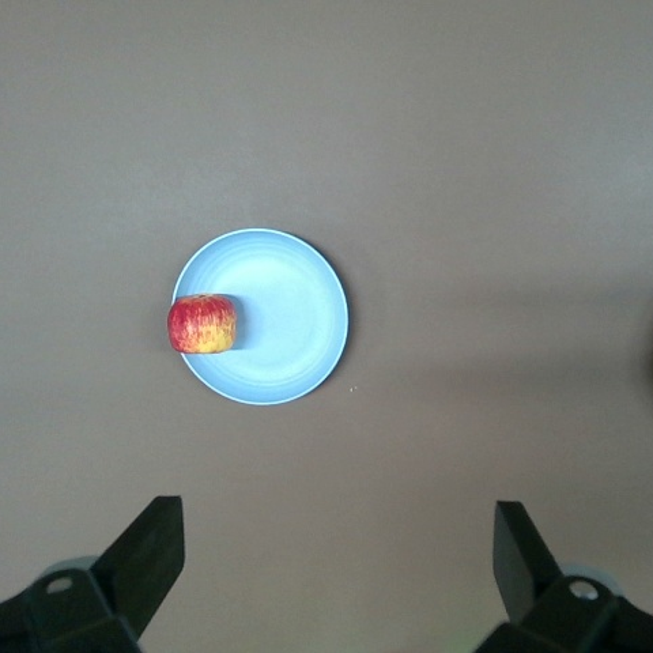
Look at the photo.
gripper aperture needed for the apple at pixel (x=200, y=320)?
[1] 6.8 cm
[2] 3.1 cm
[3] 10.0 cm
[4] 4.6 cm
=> [1] 6.8 cm
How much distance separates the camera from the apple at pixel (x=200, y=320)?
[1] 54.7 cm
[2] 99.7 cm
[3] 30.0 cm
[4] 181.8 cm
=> [1] 54.7 cm
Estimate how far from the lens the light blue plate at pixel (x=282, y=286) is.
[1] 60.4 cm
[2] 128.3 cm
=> [1] 60.4 cm
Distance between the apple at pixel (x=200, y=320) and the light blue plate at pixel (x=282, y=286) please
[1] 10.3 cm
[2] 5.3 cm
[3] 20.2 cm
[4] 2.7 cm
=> [1] 10.3 cm
